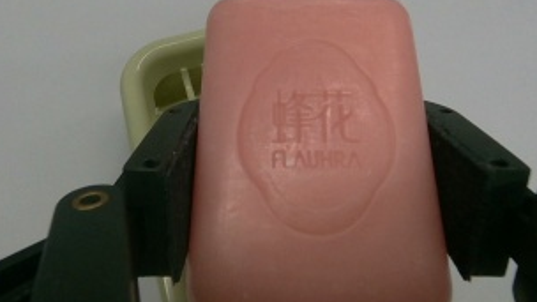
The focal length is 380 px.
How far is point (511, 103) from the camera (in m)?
0.181
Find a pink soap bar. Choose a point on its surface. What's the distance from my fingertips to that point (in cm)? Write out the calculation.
Where the fingertips would meet: at (299, 128), depth ≈ 11.2 cm
Pink soap bar: at (318, 239), depth ≈ 7.2 cm
Forward = object depth - fingertip depth = 7.2 - 11.2 = -4.0 cm
Right of the fingertips ≈ 0.0 cm
Down from the fingertips ≈ 1.9 cm
Total distance = sqrt(forward^2 + right^2 + down^2) = sqrt((-4.0)^2 + 0.0^2 + 1.9^2) = 4.4 cm
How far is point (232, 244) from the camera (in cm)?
7.2
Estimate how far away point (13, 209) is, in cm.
15.0
